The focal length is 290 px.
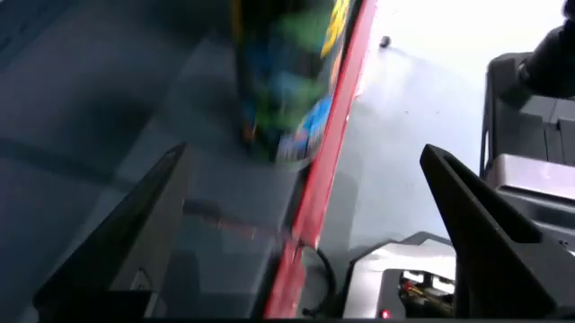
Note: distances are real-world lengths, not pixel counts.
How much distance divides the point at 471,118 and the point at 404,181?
1.913 feet

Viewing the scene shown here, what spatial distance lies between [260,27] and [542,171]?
1.409ft

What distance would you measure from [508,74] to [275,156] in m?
0.45

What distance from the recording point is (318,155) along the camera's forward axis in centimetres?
25.2

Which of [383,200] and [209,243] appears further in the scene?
[383,200]

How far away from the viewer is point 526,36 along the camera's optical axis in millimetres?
1872

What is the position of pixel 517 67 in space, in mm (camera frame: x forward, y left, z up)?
(465, -362, 158)

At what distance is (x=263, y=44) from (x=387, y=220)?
1203mm

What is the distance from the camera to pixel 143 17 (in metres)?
0.32

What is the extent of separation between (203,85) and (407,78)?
160.2 centimetres

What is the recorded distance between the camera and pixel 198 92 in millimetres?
273

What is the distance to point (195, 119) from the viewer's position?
261 mm

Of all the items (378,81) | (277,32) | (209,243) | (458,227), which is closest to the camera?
(458,227)

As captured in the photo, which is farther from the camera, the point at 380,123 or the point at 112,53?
the point at 380,123

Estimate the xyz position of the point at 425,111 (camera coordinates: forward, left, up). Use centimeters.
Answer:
(153.7, -71.6, 29.4)

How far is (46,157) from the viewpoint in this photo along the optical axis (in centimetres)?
24.0

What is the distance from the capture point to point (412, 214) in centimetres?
126.3

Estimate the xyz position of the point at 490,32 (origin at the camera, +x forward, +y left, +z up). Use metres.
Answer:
(1.923, -1.318, 0.883)

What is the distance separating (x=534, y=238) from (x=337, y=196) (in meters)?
1.18

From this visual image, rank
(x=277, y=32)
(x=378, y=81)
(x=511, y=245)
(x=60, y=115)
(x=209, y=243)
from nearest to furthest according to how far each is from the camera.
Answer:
(x=511, y=245), (x=277, y=32), (x=209, y=243), (x=60, y=115), (x=378, y=81)

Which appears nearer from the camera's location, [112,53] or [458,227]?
[458,227]

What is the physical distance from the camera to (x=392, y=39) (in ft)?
5.83

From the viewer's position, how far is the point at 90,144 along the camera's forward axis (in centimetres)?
24.6
